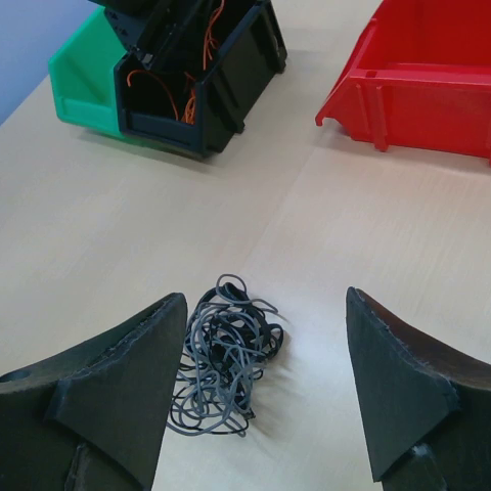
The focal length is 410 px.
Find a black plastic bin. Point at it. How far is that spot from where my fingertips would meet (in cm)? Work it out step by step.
Where the fingertips would meet: pixel (265, 300), depth ≈ 14.9 cm
Black plastic bin: pixel (251, 55), depth ≈ 40.0 cm
Ahead = object depth − fingertip depth = 40.0 − 14.9 = 25.1 cm
Right of the fingertips ≈ -2.3 cm
Down from the fingertips ≈ -21.1 cm
Total distance = √(ahead² + right² + down²) = √(25.1² + (-2.3)² + (-21.1)²) = 32.9 cm
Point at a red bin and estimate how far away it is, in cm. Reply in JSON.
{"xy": [466, 77], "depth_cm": 25.2}
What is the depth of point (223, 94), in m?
0.37
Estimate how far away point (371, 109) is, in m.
0.31
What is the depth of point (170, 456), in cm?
27.6
